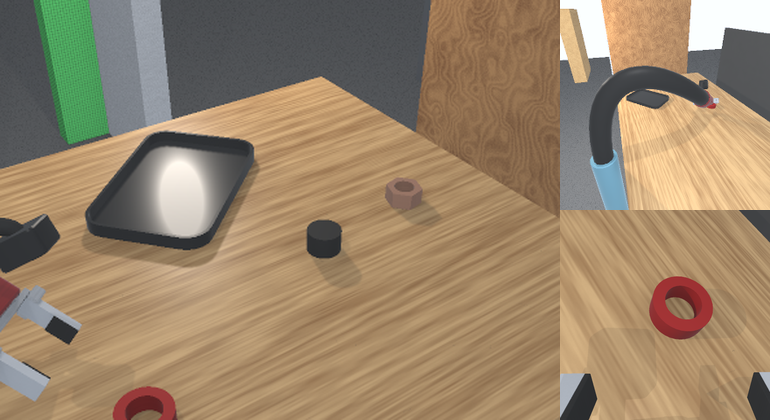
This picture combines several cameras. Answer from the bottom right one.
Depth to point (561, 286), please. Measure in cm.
15.7 cm
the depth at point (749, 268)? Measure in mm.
221 mm
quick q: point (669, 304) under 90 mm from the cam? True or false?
false
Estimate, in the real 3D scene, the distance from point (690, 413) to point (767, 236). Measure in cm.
47.8 cm
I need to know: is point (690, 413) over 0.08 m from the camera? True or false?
true
